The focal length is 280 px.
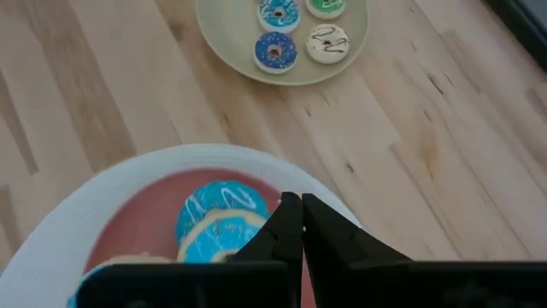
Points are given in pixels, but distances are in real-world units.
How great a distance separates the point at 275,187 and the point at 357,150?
10.1 cm

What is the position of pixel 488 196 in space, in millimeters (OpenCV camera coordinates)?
(240, 44, 307)

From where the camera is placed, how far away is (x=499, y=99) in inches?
13.45

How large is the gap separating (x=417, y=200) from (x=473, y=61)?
20.4 cm

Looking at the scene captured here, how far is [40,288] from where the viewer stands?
0.243m

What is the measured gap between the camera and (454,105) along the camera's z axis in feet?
1.094

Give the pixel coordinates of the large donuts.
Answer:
(220, 205)

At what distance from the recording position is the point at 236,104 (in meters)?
0.307

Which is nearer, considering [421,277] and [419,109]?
[421,277]

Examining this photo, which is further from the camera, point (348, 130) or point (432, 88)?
point (432, 88)

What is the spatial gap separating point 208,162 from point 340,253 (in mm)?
238

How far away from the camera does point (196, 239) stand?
0.663ft

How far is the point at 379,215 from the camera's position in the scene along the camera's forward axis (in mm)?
290

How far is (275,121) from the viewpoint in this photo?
306 millimetres

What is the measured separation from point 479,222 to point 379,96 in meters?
0.175

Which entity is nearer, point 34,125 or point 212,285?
point 212,285

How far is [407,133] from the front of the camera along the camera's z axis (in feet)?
1.043

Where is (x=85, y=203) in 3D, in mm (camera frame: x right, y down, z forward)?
(-181, 44, 264)
